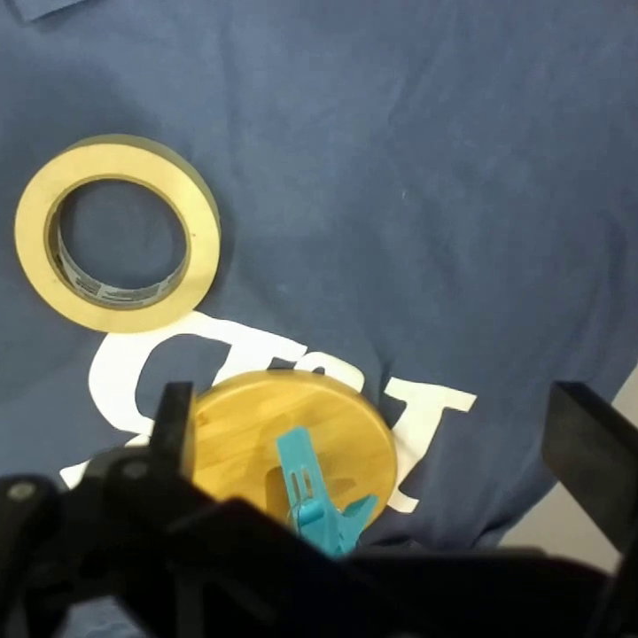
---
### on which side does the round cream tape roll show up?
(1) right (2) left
(2)

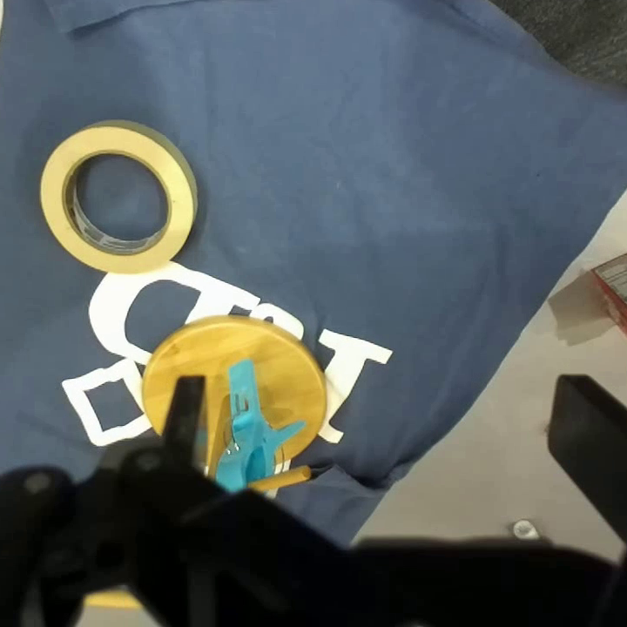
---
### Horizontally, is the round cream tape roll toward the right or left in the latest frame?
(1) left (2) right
(1)

